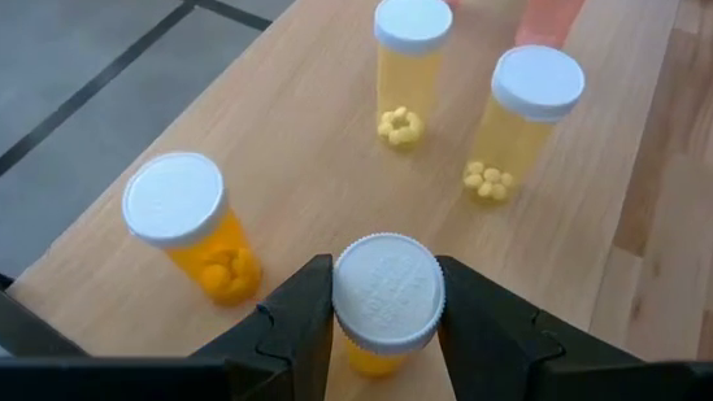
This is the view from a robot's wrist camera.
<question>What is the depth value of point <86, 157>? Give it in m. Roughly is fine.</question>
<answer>1.39 m</answer>
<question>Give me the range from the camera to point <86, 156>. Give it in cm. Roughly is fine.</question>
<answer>139 cm</answer>
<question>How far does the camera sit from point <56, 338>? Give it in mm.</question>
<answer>118 mm</answer>
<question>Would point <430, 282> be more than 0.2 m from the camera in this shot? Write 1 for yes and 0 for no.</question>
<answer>0</answer>
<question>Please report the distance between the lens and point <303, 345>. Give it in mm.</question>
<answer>62 mm</answer>
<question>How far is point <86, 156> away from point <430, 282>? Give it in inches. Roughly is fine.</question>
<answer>63 in</answer>
